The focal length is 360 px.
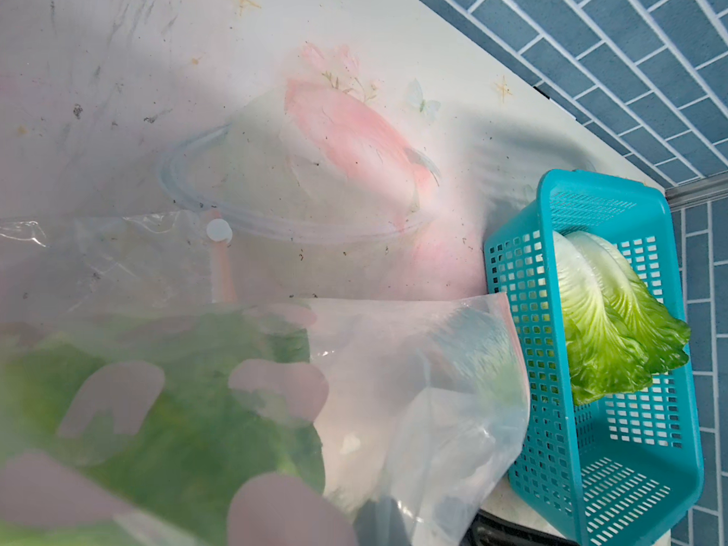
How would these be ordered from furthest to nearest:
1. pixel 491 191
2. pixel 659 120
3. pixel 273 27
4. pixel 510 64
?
pixel 659 120
pixel 510 64
pixel 491 191
pixel 273 27

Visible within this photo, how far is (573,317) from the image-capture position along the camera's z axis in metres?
0.34

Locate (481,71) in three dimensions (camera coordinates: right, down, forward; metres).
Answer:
(0.149, -0.235, 0.469)

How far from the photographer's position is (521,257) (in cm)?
35.1

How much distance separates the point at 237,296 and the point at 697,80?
618 millimetres

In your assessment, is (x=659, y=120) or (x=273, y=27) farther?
(x=659, y=120)

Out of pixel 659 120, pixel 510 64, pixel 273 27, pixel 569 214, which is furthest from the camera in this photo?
pixel 659 120

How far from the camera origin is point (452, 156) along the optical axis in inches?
16.62

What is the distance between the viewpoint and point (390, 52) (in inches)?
15.62

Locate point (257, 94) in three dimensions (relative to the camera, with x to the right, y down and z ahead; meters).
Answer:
(-0.089, -0.139, 0.320)

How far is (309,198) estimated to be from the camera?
1.081 feet

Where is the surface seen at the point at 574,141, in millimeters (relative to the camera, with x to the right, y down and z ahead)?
(325, -188, 563)

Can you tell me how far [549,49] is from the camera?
1.533ft

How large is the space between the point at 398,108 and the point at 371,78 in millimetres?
37

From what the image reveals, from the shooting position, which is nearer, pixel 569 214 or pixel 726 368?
pixel 569 214

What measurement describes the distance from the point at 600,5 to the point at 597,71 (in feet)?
0.32

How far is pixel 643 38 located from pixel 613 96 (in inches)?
3.70

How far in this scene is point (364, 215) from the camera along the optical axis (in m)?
0.35

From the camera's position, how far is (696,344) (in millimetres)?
620

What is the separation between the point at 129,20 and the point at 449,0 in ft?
1.07

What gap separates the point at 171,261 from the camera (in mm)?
271

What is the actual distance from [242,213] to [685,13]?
0.51 meters

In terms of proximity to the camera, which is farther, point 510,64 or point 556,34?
point 510,64
